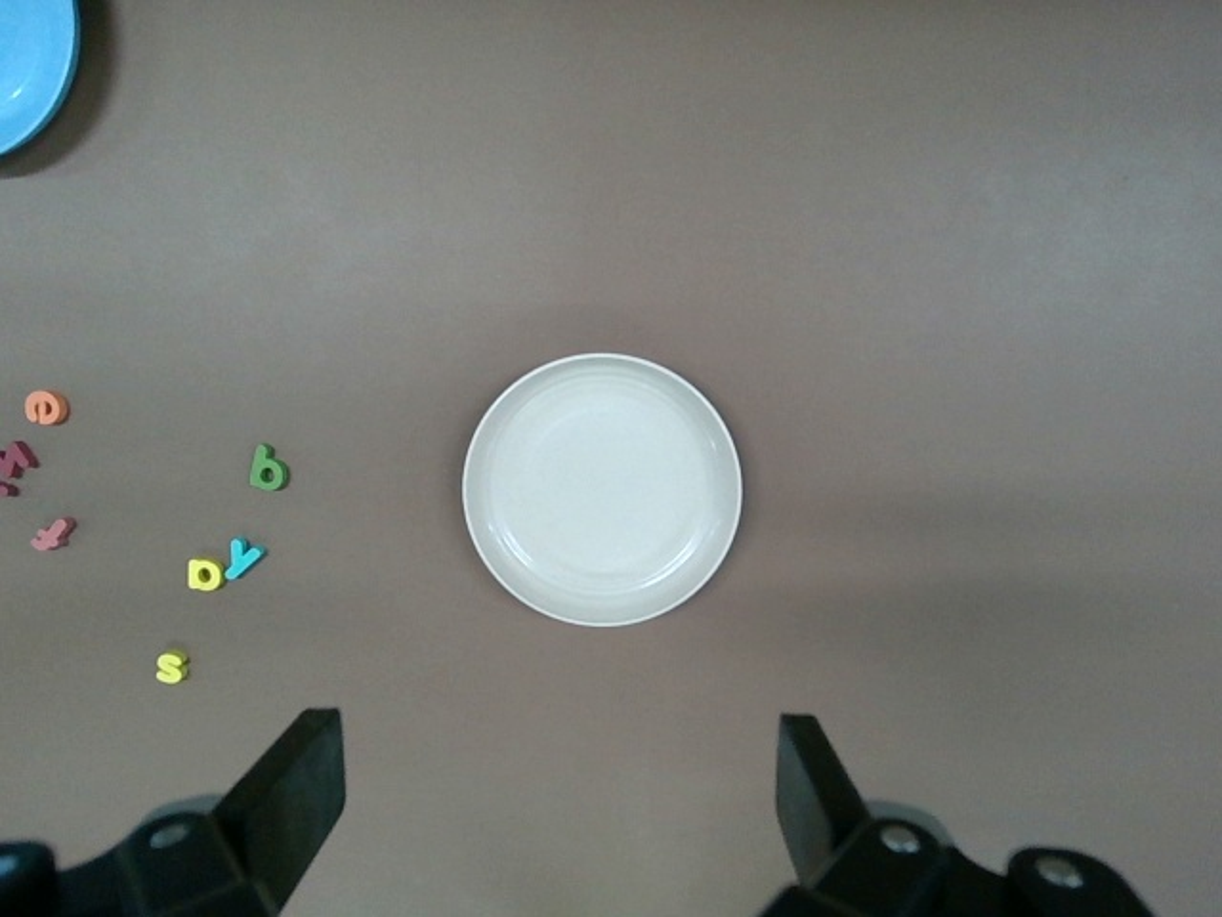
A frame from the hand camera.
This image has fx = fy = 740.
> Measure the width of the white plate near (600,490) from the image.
about 19.7 cm
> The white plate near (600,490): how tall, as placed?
about 1.9 cm
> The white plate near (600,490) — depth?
about 54.7 cm
